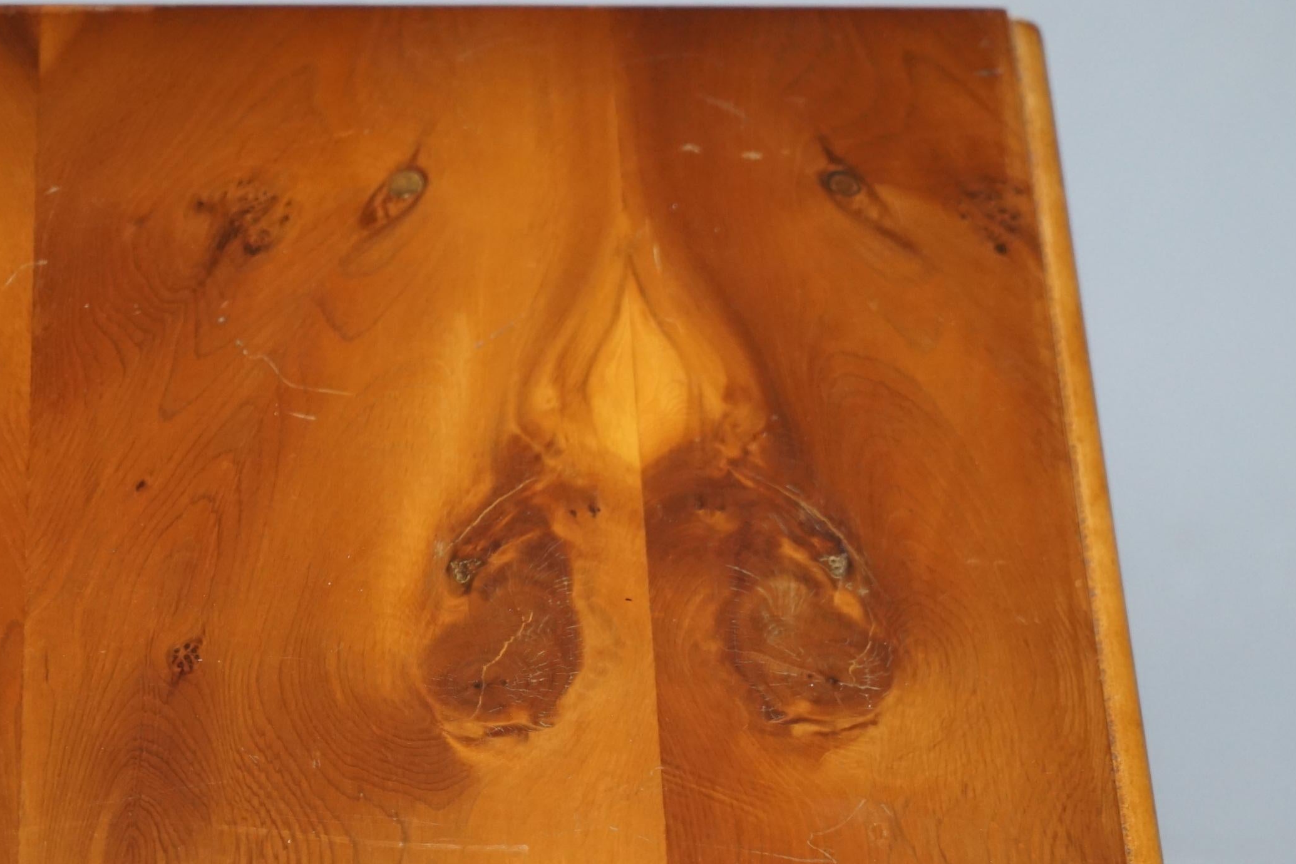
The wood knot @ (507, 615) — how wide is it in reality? 4.0 cm
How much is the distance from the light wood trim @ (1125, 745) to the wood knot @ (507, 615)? 17.4 cm
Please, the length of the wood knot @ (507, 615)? 7.8 cm
